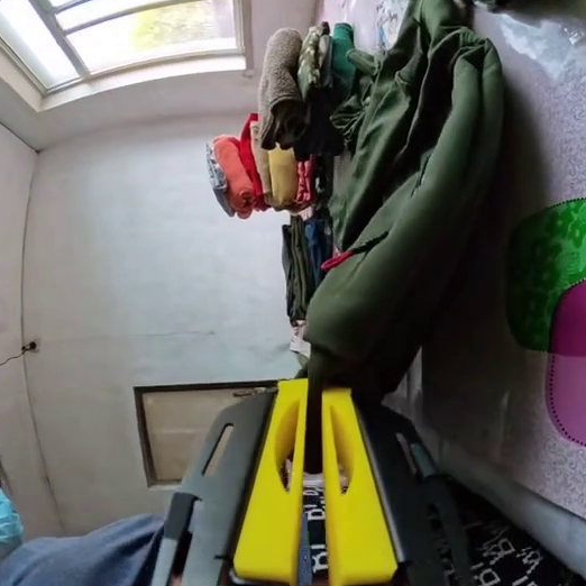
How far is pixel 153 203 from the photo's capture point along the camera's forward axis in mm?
2711

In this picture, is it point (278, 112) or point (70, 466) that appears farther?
point (70, 466)

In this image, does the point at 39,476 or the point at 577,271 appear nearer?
the point at 577,271

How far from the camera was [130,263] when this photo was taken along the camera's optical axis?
8.661 feet

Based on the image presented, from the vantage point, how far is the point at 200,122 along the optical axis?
9.336 feet

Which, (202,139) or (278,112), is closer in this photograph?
(278,112)

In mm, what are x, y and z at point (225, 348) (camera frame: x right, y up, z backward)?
(-598, -467, -2692)

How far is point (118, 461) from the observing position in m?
2.443

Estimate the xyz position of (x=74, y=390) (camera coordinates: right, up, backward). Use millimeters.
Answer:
(-2067, -776, -2461)

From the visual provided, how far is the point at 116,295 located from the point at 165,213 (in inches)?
32.87

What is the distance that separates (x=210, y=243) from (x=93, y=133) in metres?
1.760

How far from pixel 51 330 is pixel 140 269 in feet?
3.495

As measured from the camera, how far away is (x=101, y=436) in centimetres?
244.8

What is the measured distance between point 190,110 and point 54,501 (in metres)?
4.108

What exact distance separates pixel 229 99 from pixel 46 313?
8.402 ft

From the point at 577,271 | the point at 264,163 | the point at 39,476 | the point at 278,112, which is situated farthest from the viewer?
the point at 39,476

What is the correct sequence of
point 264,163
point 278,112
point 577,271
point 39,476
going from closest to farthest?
point 577,271, point 278,112, point 264,163, point 39,476

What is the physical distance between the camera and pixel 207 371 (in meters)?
2.649

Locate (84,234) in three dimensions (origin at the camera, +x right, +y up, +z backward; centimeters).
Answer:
(-190.3, 64.2, -261.0)

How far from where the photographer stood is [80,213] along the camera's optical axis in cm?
261.9

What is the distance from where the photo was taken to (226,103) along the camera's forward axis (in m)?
2.752

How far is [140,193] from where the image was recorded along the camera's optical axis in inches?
106.49

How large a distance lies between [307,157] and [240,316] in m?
1.828
